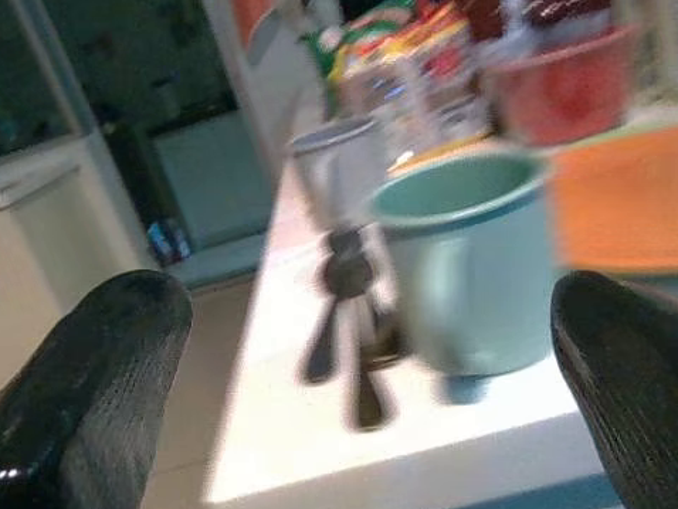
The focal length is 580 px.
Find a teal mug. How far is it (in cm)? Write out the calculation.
Position in the image: (465, 224)
Edge pixels: (397, 282), (553, 251)
Span in the image = sqrt((553 - 397)^2 + (282 - 251)^2) = 159 px
Physical span: about 6.8 cm
Distance = focal length * physical span / span in the image = 580 * 6.8 / 159 = 24.8 cm
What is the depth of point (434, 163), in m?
0.300
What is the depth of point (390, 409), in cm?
25.4
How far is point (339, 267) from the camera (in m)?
0.383
